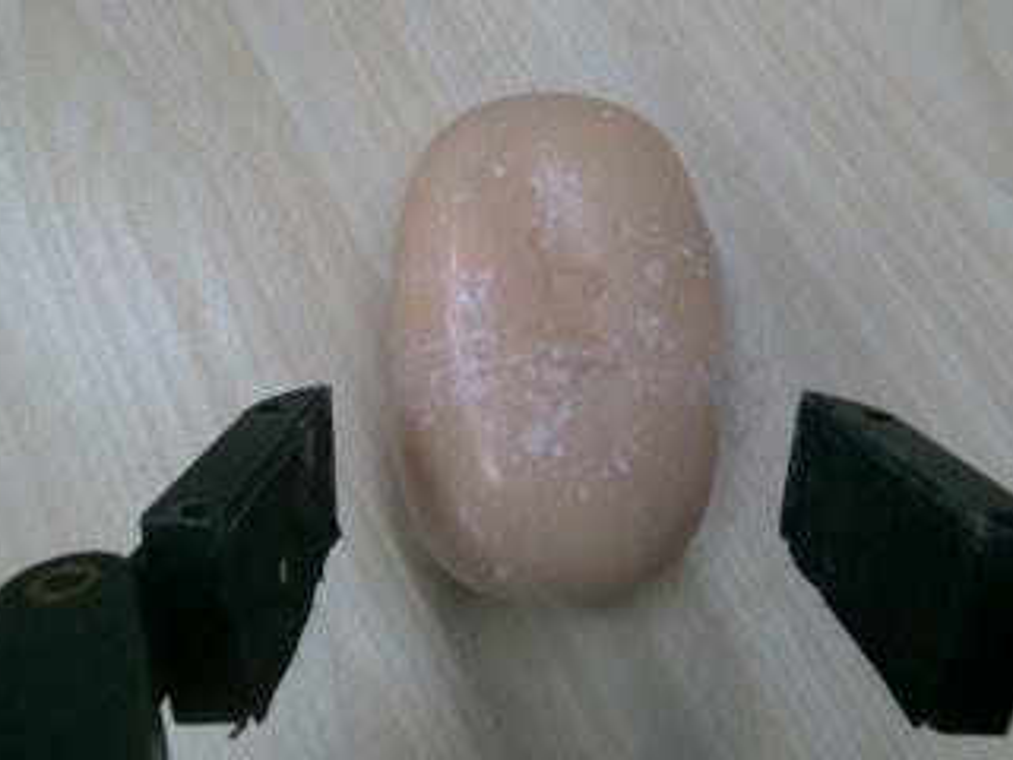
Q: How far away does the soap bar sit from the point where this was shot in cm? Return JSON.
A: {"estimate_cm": 11.2}
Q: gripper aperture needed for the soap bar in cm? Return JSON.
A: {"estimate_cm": 5.6}
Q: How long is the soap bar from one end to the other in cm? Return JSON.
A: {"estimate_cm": 8.8}
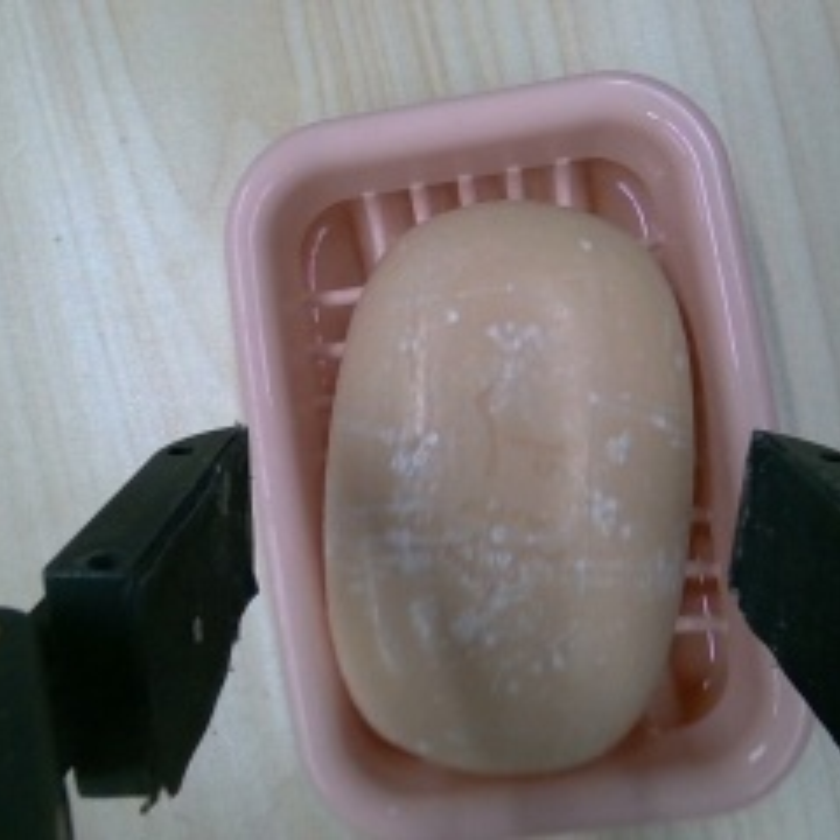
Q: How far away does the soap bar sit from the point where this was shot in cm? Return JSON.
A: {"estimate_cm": 11.1}
